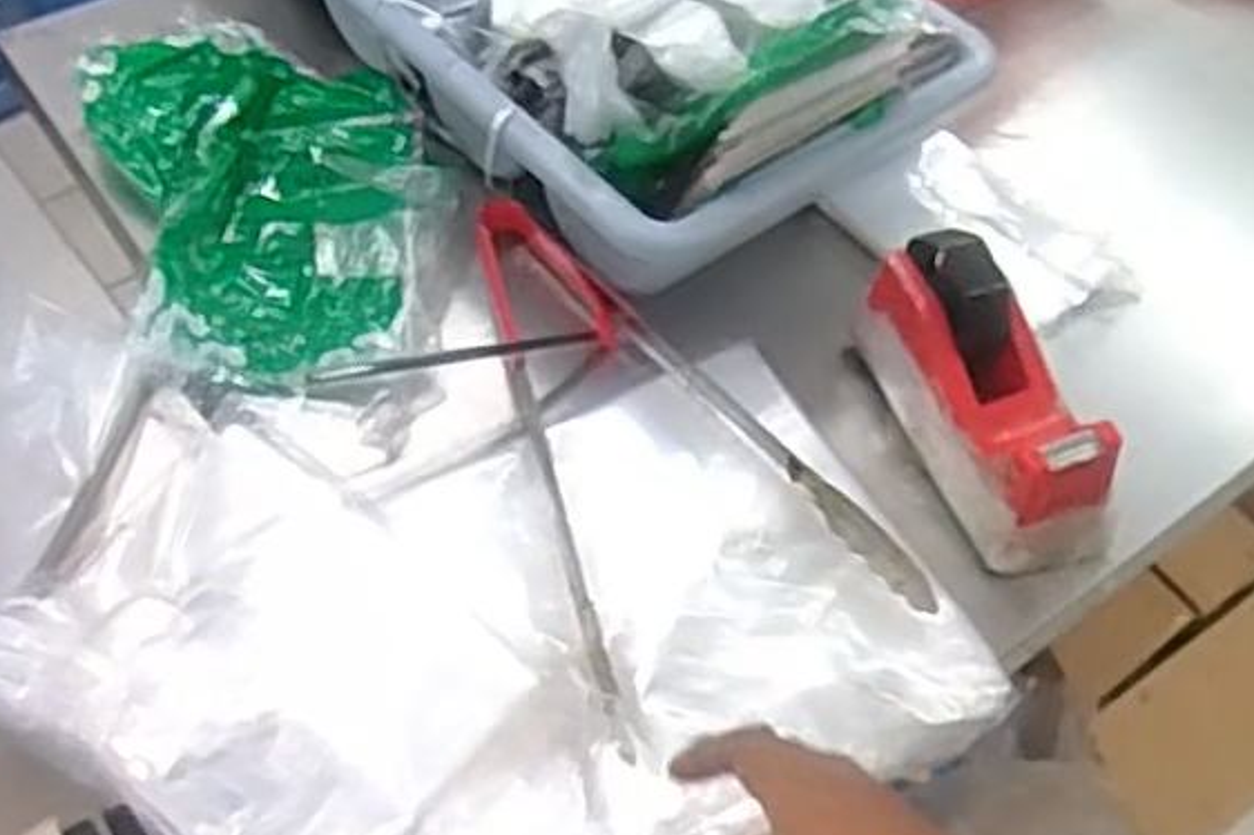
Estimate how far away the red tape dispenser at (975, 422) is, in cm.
69.9
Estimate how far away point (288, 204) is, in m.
0.781
